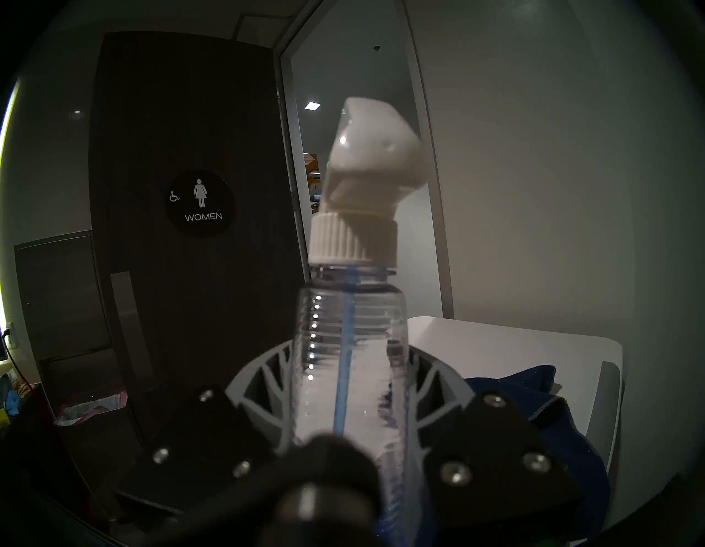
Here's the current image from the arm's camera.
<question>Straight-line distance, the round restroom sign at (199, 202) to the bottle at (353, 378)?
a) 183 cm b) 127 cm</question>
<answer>b) 127 cm</answer>
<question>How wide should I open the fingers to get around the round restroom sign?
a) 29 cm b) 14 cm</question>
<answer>a) 29 cm</answer>
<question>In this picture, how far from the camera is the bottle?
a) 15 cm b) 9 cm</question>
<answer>b) 9 cm</answer>
